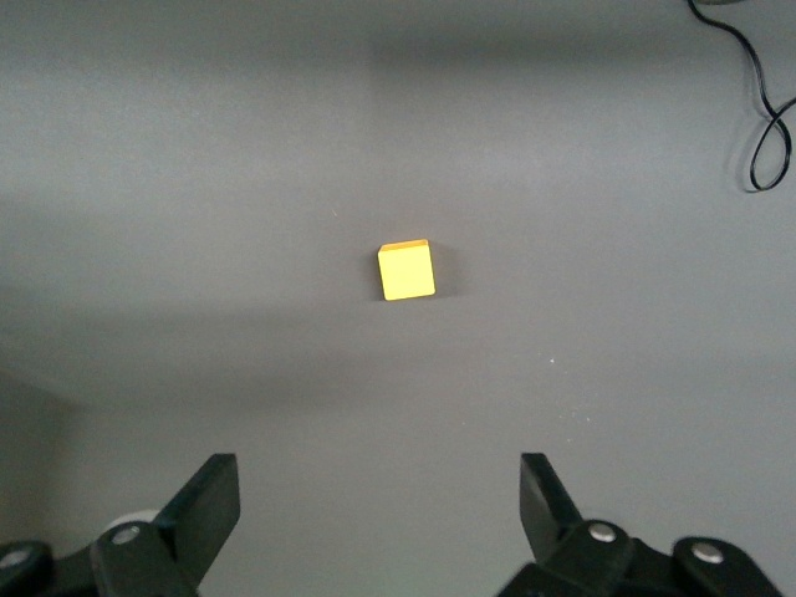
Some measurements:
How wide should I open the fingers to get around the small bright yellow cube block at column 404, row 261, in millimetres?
50 millimetres
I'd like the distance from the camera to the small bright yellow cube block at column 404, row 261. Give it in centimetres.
47.4 centimetres
